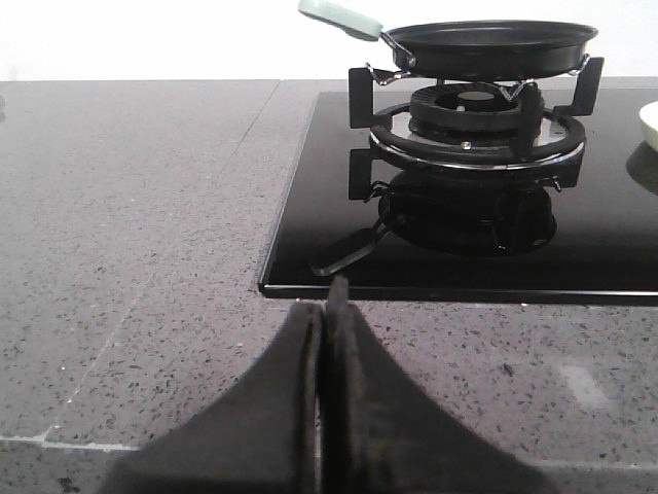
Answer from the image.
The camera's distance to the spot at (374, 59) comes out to 27.4 inches.
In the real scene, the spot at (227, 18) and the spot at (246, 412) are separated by 27.1 inches, point to point.
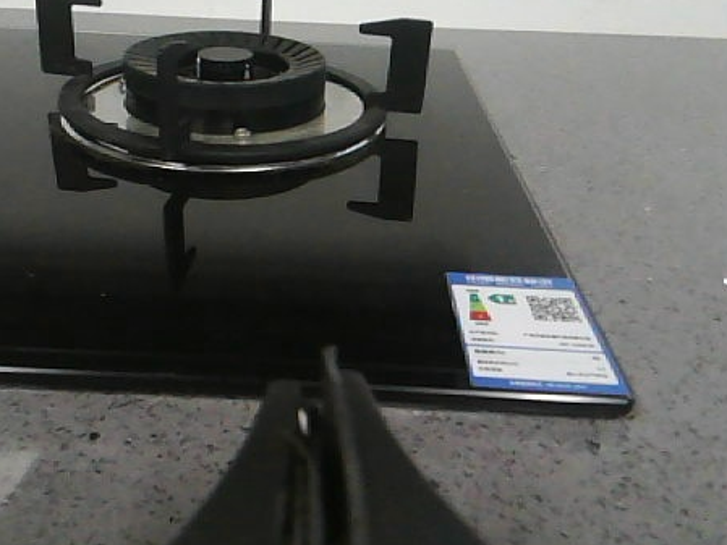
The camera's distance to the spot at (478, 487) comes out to 8.5 inches.
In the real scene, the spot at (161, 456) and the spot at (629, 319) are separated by 6.7 inches, point to point.
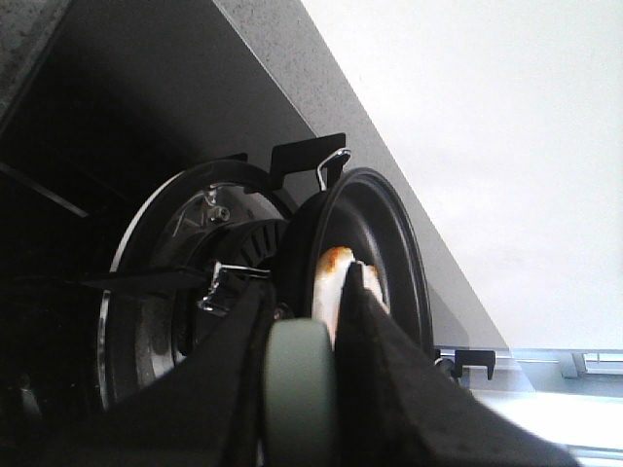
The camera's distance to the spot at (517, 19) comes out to 15.2 inches.
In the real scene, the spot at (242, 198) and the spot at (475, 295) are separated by 29.5 inches, point to point.
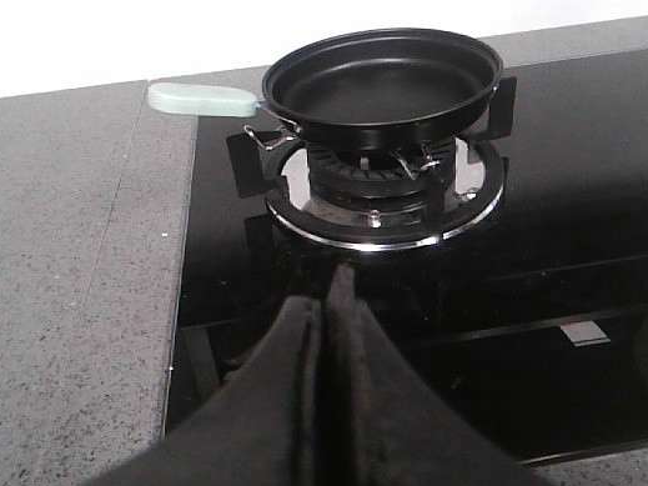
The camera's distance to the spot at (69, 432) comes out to 12.6 inches.
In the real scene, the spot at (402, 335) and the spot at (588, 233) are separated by 6.0 inches, point to point.
